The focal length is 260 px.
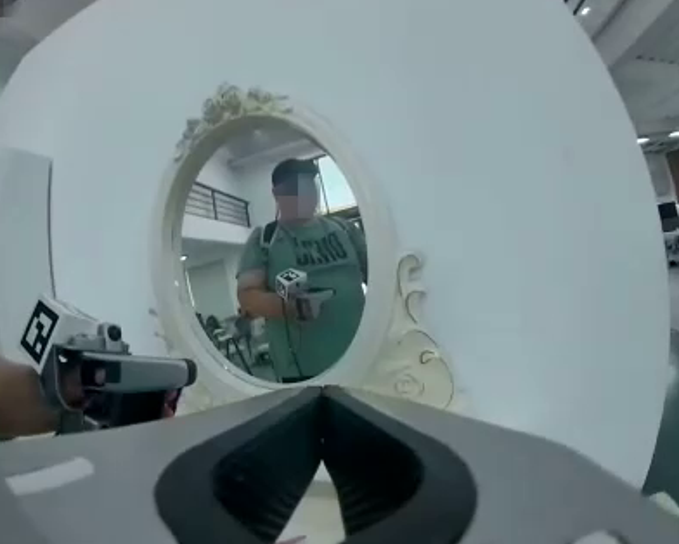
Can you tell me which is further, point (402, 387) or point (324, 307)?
point (324, 307)

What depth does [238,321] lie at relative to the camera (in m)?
0.552

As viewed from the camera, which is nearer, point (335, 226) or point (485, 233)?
point (485, 233)

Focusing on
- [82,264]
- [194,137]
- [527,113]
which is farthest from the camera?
[82,264]

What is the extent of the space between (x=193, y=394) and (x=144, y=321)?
0.212 m

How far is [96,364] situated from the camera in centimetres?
17.5

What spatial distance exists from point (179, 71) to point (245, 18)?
210mm

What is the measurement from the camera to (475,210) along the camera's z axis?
412mm

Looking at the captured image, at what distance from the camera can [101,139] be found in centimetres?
52.5

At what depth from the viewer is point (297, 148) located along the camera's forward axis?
0.487 m

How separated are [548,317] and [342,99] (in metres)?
0.548

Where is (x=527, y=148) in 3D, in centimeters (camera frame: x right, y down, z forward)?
(34.6, -22.0, 39.4)

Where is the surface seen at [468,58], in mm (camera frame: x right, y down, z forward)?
(260, -414, 395)

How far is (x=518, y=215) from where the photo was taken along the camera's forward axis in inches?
15.89

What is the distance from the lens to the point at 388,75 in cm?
41.5

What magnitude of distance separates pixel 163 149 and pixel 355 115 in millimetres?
445

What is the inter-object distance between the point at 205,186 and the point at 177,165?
7.9 centimetres

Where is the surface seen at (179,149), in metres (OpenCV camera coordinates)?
(-0.355, -0.270, 0.486)

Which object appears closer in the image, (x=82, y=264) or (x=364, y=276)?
(x=364, y=276)

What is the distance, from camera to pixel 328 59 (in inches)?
16.78

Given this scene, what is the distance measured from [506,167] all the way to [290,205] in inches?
16.37

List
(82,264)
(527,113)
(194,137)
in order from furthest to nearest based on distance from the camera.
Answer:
(82,264), (194,137), (527,113)

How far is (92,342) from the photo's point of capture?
201 millimetres
